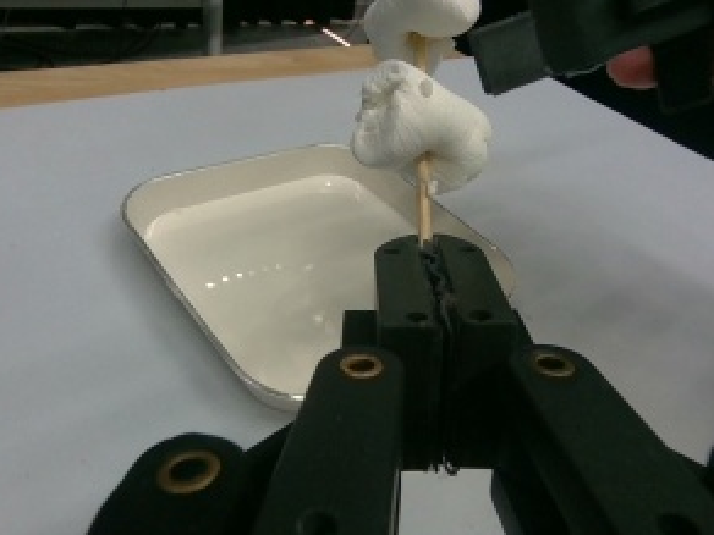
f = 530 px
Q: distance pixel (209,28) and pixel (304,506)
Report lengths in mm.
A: 1859 mm.
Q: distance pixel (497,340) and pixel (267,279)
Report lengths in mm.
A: 185 mm.
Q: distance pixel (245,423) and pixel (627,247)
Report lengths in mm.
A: 264 mm.
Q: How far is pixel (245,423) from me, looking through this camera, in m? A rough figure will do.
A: 0.19 m.
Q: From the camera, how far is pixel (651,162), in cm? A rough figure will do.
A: 45 cm.
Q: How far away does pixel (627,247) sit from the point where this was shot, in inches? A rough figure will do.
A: 13 in.
